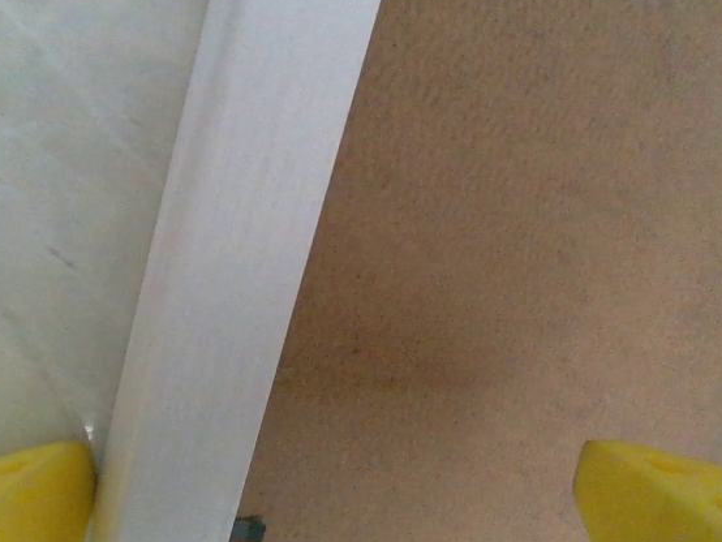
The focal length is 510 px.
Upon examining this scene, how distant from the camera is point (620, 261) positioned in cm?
13.8

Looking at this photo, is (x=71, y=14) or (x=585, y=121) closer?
(x=71, y=14)

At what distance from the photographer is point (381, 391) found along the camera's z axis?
115mm

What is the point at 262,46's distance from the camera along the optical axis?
68mm

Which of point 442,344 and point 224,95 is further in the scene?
point 442,344

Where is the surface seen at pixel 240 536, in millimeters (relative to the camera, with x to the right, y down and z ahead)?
(-26, 57, 108)

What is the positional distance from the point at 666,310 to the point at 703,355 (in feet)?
0.084

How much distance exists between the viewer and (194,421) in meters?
0.077

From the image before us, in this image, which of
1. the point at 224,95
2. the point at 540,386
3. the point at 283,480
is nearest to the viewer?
the point at 224,95

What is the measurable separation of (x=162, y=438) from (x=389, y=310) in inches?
2.11

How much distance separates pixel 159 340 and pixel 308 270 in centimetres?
3.6

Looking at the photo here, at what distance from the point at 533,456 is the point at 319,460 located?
63mm

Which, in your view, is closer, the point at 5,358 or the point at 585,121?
the point at 5,358

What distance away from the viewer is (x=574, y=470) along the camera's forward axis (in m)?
0.148

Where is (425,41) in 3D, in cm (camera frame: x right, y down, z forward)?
(1.3, -4.5, 10.1)

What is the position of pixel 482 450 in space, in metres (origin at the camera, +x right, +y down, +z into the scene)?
(0.031, 0.046, 0.132)

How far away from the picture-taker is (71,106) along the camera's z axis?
0.076 meters

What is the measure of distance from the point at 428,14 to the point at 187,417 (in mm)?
85

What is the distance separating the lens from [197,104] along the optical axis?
0.245ft

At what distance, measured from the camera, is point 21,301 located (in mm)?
79

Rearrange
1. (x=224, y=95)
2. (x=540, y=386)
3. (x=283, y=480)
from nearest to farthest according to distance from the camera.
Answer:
(x=224, y=95) → (x=283, y=480) → (x=540, y=386)

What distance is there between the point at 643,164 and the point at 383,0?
81mm

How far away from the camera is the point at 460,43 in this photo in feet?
0.342
